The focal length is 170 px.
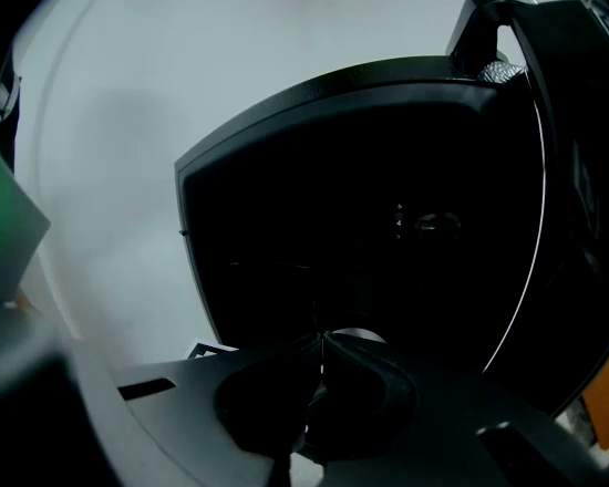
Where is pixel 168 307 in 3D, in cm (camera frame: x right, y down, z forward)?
(-37.3, 16.9, 37.8)

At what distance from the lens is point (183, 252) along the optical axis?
403 millimetres

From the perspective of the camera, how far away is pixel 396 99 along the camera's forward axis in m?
0.066

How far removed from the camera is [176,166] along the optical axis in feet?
0.704

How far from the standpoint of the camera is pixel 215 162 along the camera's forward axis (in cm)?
16.2

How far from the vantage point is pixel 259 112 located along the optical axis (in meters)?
0.115

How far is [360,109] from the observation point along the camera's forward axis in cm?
7.9

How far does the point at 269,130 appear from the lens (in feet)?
0.373

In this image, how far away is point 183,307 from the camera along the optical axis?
0.409 metres

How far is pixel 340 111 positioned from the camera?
85 mm

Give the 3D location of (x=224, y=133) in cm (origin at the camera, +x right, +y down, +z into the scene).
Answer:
(-8.1, -10.8, 14.2)

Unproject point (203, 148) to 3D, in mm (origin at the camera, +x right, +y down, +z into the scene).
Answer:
(-119, -109, 167)
